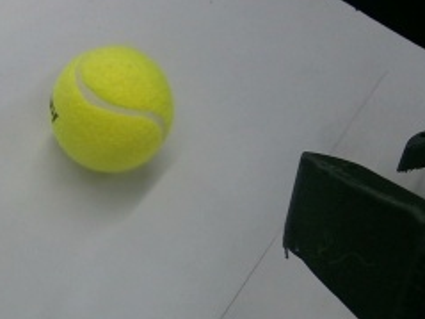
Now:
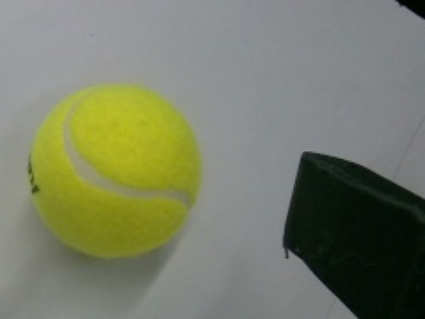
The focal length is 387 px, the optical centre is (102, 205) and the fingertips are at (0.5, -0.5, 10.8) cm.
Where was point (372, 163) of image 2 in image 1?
[323, 127]
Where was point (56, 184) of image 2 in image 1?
[69, 107]
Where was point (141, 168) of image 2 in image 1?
[127, 93]
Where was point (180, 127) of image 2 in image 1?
[156, 71]
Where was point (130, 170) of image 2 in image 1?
[120, 94]
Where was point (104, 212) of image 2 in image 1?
[102, 125]
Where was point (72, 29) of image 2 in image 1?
[82, 23]
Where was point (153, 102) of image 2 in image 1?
[137, 55]
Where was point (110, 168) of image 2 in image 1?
[106, 93]
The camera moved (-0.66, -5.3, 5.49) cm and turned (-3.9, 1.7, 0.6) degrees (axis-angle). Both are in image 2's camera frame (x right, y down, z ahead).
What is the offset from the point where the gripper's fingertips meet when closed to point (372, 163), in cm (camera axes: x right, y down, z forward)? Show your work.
Match in image 1: (323, 127)
Lens distortion: small
With the camera's turn undone = (323, 127) rotated by (3.9, -1.7, -0.6) degrees = (310, 98)
Shift in y = 98 - 163 = -65 px
Pixels from centre = 98 - 205 = -107 px
Depth = (focal length × move down - pixels from centre × move ahead) / shift = (387 × (-5.3) - (-107) × 5.49) / (-65) = (-2051.1 - (-587.43)) / (-65) = -1463.67 / (-65) = 22.5 cm
Right of the camera = (x - centre x) × depth / focal length = (372 - 102) × 22.5 / 387 = 15.7 cm
Down from the camera = (y - centre y) × depth / focal length = (163 - 205) × 22.5 / 387 = -2.4 cm
From the fingertips = (right, down, depth) - fingertips = (15.7, -2.4, 22.5) - (0.5, -0.5, 10.8) = (15.2, -1.9, 11.7) cm
Is that point where the fingertips would close? no
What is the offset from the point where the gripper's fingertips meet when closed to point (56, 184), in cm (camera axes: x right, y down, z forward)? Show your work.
Match in image 1: (69, 107)
Lens distortion: small
With the camera's turn undone = (69, 107) rotated by (3.9, -1.7, -0.6) degrees = (55, 79)
Shift in y = 79 - 184 = -105 px
Pixels from centre = 79 - 205 = -126 px
Depth = (focal length × move down - pixels from centre × move ahead) / shift = (387 × (-5.3) - (-126) × 5.49) / (-105) = (-2051.1 - (-691.74)) / (-105) = -1359.36 / (-105) = 12.9 cm
Right of the camera = (x - centre x) × depth / focal length = (56 - 102) × 12.9 / 387 = -1.5 cm
Down from the camera = (y - centre y) × depth / focal length = (184 - 205) × 12.9 / 387 = -0.7 cm
From the fingertips = (right, down, depth) - fingertips = (-1.5, -0.7, 12.9) - (0.5, -0.5, 10.8) = (-2.0, -0.2, 2.1) cm
Is that point where the fingertips would close? no
